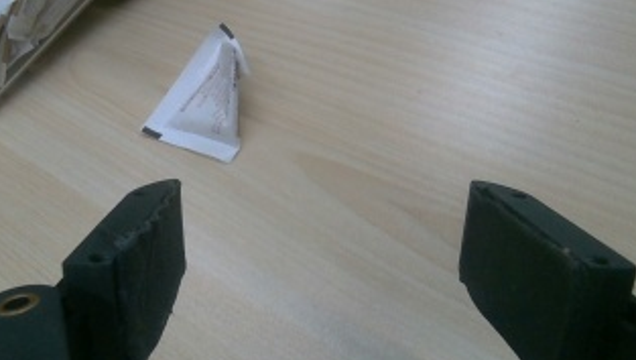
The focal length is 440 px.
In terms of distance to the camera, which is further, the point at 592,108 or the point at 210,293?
the point at 592,108

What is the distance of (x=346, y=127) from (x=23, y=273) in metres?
0.145

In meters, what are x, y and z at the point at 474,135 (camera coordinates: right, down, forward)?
(0.068, -0.020, 0.201)

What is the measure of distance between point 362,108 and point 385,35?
0.204 feet

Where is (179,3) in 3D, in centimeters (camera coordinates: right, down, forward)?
(-8.9, -11.3, 27.5)

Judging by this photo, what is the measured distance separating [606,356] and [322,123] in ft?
0.494

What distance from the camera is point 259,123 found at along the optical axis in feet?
0.676

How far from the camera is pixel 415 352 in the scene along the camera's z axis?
0.466 ft

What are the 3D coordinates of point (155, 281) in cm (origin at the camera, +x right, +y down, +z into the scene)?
(-2.9, 1.8, 7.7)

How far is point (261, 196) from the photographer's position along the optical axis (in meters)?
0.180

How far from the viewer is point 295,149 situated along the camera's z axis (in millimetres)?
196

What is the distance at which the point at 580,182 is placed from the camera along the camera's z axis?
185 mm

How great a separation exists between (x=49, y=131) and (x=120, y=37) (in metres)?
0.079

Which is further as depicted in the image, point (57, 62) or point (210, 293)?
point (57, 62)

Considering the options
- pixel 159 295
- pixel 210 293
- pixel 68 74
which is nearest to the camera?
pixel 159 295

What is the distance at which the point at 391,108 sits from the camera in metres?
0.211

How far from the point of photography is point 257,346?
0.142m

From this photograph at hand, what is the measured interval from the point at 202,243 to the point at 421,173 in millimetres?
93

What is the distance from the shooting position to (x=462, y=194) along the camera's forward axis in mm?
181

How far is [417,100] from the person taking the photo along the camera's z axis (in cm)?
21.5

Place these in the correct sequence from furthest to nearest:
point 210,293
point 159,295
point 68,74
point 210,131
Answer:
point 68,74
point 210,131
point 210,293
point 159,295

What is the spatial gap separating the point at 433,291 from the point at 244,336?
66 mm

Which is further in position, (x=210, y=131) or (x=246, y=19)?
(x=246, y=19)
